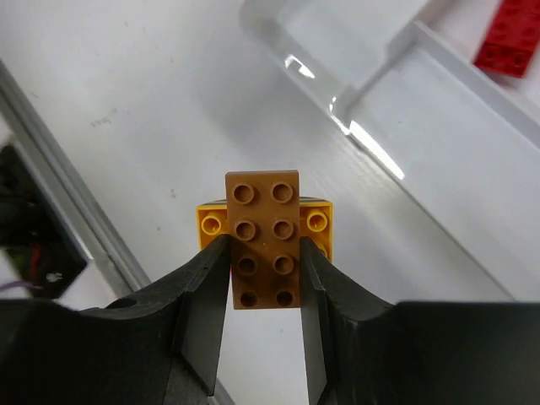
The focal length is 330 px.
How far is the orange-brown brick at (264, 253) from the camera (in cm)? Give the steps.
Physical size ≈ 6.0 cm
Edges: (262, 172), (266, 308)
Size in pixels = √((266 − 262)² + (308 − 172)²) = 136 px
Distance from the camera = focal length × physical size ÷ size in pixels = 330 × 6.0 ÷ 136 = 14.6 cm
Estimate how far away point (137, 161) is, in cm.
34.7
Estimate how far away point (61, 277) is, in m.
0.380
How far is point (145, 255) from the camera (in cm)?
34.6
